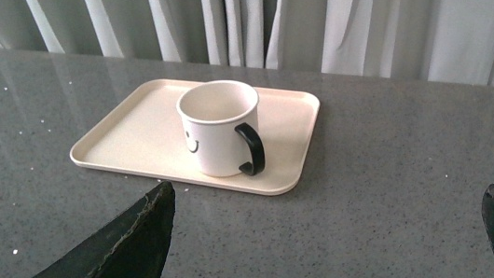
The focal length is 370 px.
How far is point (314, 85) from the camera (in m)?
0.645
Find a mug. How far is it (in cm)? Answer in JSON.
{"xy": [216, 110], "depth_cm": 47.9}
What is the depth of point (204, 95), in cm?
46.8
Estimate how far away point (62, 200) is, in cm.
41.8
